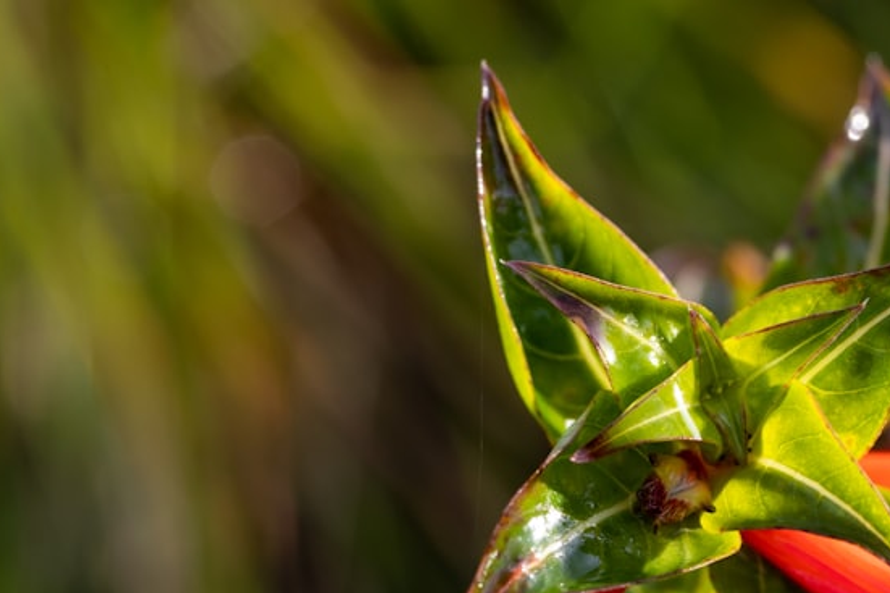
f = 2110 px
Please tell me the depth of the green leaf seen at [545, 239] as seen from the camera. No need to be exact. Around 0.10 m.
